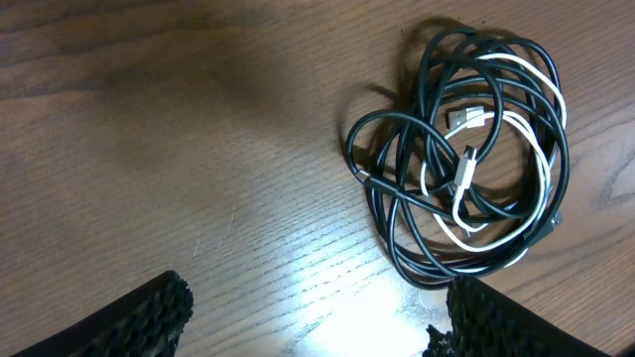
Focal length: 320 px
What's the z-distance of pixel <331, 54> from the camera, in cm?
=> 19.8 centimetres.
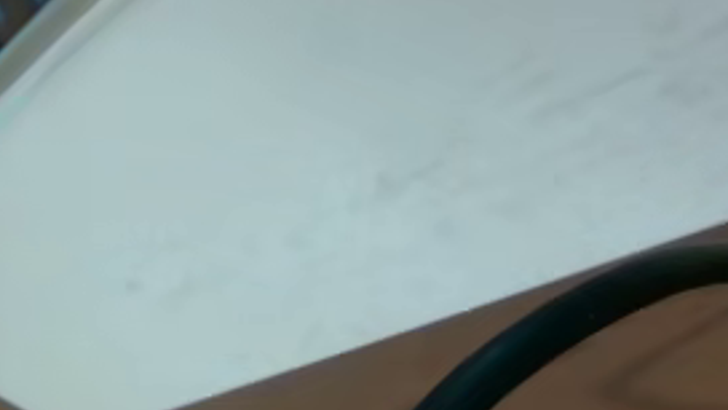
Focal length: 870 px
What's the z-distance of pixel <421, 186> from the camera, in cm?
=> 60.2 centimetres.
